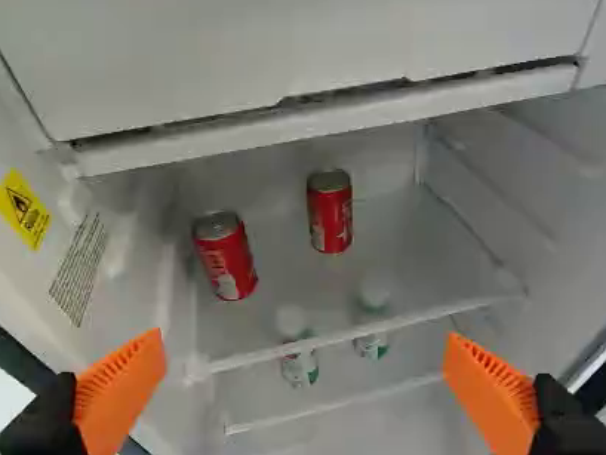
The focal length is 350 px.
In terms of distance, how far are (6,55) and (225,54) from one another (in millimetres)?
100

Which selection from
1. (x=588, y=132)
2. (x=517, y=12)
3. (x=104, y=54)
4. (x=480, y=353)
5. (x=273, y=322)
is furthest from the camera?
(x=273, y=322)

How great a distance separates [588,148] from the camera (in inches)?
11.78

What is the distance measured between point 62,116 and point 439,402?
27.08 inches

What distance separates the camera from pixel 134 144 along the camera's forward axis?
0.220 meters

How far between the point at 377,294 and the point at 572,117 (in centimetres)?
27.1

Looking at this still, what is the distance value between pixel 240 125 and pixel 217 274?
21.5cm

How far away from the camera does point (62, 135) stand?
196 millimetres

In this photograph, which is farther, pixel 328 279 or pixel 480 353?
pixel 328 279

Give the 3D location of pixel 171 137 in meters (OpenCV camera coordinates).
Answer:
(-0.080, -0.054, 0.222)

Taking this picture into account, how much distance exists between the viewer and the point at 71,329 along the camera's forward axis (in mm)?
190

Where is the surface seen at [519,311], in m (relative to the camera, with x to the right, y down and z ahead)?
(0.261, 0.102, 0.412)

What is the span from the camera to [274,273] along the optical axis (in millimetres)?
499

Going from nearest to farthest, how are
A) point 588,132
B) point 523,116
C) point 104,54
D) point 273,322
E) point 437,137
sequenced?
point 104,54
point 588,132
point 523,116
point 273,322
point 437,137

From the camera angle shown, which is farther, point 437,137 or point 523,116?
point 437,137

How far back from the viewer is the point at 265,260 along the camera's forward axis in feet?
1.703

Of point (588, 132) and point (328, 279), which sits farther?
point (328, 279)

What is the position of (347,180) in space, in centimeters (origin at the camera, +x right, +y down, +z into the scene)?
(5.5, -5.6, 43.6)

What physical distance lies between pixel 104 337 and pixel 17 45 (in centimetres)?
16.1

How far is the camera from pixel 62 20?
0.549 ft

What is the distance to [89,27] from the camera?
17.1 centimetres

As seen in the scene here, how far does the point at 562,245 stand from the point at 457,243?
15.3cm

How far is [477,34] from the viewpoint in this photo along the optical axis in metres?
0.219
